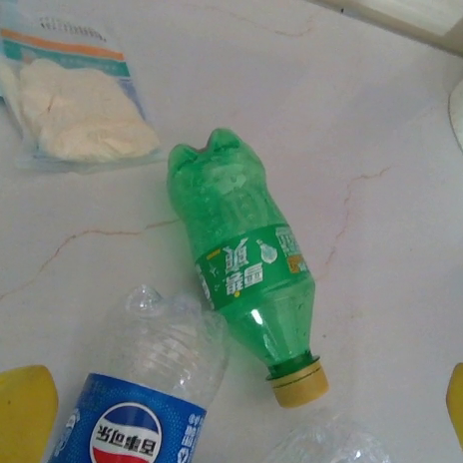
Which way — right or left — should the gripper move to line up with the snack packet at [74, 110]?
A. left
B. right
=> A. left
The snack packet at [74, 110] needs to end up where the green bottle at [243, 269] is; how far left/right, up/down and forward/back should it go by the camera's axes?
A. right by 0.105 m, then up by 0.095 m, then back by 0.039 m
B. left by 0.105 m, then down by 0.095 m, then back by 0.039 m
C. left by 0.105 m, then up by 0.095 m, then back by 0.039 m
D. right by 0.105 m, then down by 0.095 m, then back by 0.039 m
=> D. right by 0.105 m, then down by 0.095 m, then back by 0.039 m
